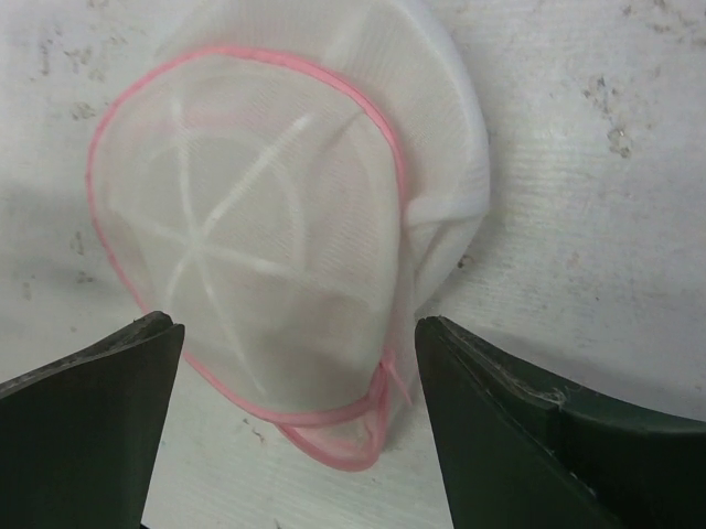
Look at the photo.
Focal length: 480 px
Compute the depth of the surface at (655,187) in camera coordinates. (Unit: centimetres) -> 16 cm
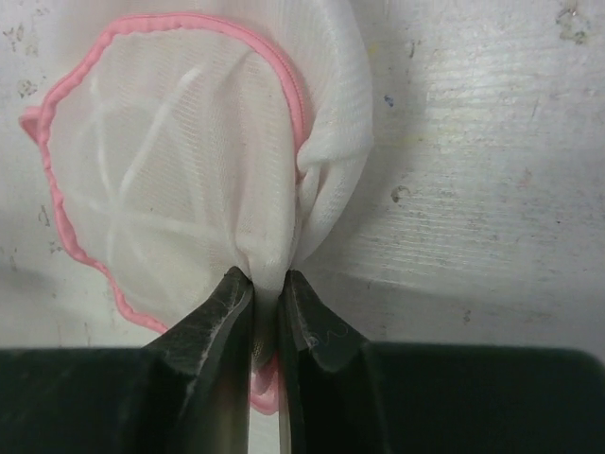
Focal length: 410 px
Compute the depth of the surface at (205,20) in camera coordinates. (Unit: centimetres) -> 14 cm
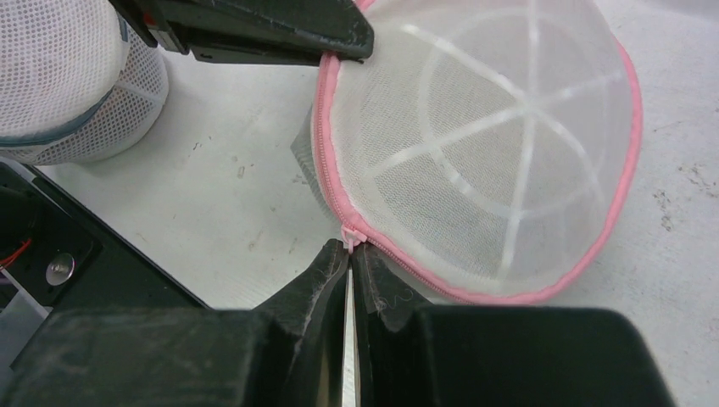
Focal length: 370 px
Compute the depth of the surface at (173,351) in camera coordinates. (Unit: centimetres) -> 3 cm
